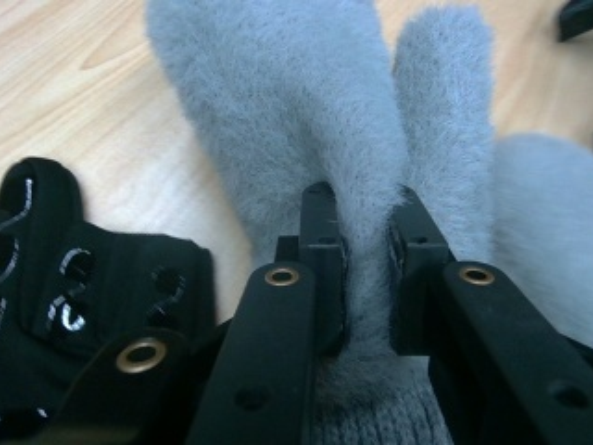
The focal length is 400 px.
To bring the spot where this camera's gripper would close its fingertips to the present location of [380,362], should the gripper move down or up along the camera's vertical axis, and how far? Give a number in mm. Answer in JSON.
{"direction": "down", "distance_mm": 31}

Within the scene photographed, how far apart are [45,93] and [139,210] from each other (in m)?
0.07

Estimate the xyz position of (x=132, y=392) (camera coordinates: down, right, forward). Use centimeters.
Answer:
(2.3, -2.2, 5.6)

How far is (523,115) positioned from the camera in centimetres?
21.4

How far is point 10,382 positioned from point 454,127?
6.33 inches

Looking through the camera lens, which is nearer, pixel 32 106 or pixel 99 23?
pixel 32 106

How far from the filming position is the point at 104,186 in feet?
0.58

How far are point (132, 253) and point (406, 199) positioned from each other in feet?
0.35

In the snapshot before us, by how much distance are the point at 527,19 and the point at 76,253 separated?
0.28m

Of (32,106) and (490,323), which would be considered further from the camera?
(32,106)

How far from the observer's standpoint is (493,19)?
0.24m

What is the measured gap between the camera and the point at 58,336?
0.461 ft

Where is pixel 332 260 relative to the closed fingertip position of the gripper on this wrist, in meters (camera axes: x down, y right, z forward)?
(0.006, -0.011, -0.026)

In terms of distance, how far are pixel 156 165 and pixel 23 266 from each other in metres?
0.06

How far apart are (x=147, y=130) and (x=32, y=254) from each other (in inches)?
2.80

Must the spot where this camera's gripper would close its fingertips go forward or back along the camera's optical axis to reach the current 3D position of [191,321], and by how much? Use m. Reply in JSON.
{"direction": "forward", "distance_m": 0.037}

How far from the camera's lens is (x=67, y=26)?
0.682 feet

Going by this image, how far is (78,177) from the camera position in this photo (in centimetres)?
17.9

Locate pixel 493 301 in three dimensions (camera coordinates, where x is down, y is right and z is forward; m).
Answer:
(0.014, 0.034, 0.067)

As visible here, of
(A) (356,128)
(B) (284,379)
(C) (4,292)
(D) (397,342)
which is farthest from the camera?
(C) (4,292)

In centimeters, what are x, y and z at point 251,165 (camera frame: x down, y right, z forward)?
(-1.9, -1.5, 13.8)

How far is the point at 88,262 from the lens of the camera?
15.4cm

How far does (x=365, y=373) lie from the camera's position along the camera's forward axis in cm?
9.3

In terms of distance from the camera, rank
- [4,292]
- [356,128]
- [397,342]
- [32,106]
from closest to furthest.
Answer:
1. [397,342]
2. [356,128]
3. [4,292]
4. [32,106]

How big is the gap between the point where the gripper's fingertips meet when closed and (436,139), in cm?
4.1

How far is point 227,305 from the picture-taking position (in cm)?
16.3
